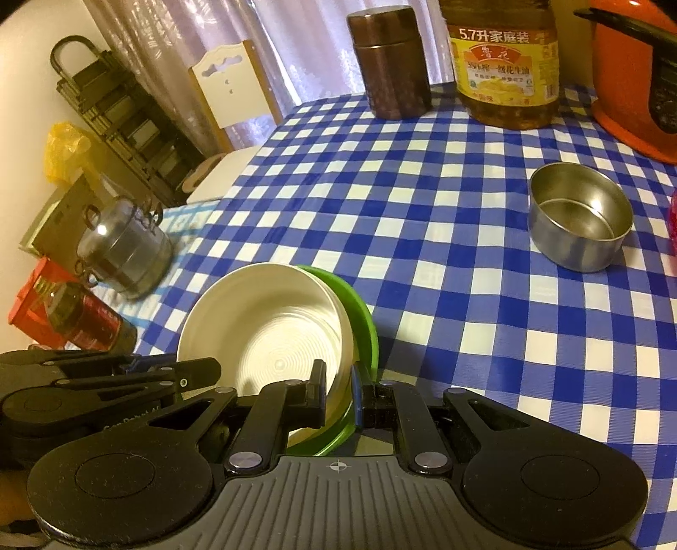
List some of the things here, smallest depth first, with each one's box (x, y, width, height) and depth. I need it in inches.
1. green bowl: [287, 266, 92, 190]; 6.0 in
2. stainless steel bowl: [528, 162, 105, 110]; 10.2 in
3. brown thermos: [347, 6, 84, 114]; 14.3 in
4. glass sauce bottle: [33, 277, 104, 78]; 23.6 in
5. metal pot: [76, 197, 97, 102]; 30.1 in
6. white chair: [184, 40, 98, 163]; 44.8 in

